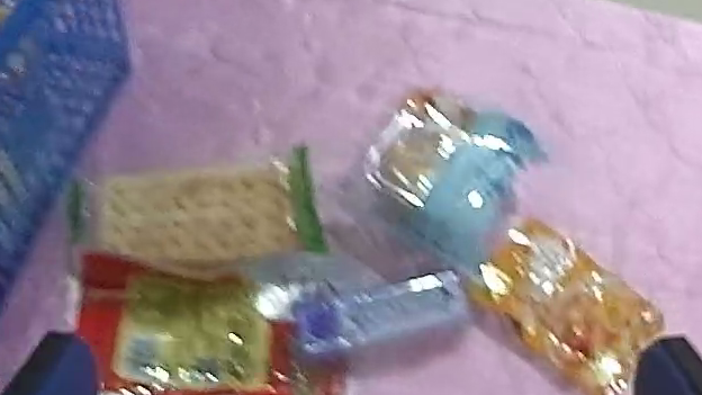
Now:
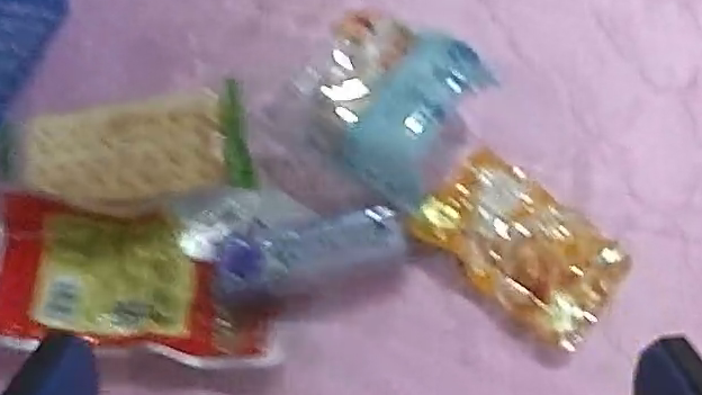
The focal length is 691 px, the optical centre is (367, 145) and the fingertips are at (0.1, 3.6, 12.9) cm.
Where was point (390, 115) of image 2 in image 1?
[455, 190]
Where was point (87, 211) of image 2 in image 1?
[166, 272]
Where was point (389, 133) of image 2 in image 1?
[455, 207]
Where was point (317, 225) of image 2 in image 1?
[386, 289]
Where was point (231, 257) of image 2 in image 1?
[307, 318]
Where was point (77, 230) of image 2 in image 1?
[155, 290]
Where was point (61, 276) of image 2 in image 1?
[140, 333]
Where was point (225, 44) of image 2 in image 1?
[289, 112]
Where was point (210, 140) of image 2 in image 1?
[283, 206]
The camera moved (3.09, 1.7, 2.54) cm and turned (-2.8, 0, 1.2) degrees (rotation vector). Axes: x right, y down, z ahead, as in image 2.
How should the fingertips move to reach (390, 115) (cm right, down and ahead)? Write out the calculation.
Same point in image 1: (455, 190)
Lens distortion: small
Corrected for the turn = (455, 190) rotated by (2.8, 0, -1.2) degrees = (455, 154)
Parallax in x = 455 - 390 = 65 px
Pixels from centre = 455 - 367 = 88 px
Depth = (focal length * move right - pixels from centre * move ahead) / parallax = (691 * 3.09 - 88 * 2.54) / 65 = (2135.19 - 223.52) / 65 = 1911.67 / 65 = 29.4 cm
Right of the camera = (x - centre x) * depth / focal length = (390 - 367) * 29.4 / 691 = 1.0 cm
Down from the camera = (y - centre y) * depth / focal length = (115 - 145) * 29.4 / 691 = -1.3 cm
Offset = (right, down, depth) - fingertips = (1.0, -1.3, 29.4) - (0.1, 3.6, 12.9) = (0.9, -4.9, 16.5) cm
Would the fingertips close on that exact spot? no
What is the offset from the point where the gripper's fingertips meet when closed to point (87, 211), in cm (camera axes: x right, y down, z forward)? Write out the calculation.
Same point in image 1: (166, 272)
Lens distortion: too large to triangulate
Estimated depth ~ 28.4 cm
Right of the camera ~ -12.3 cm
Down from the camera ~ 2.9 cm
Offset = (right, down, depth) - fingertips = (-12.3, 2.9, 28.4) - (0.1, 3.6, 12.9) = (-12.4, -0.7, 15.5) cm
Would the fingertips close on that exact spot? no
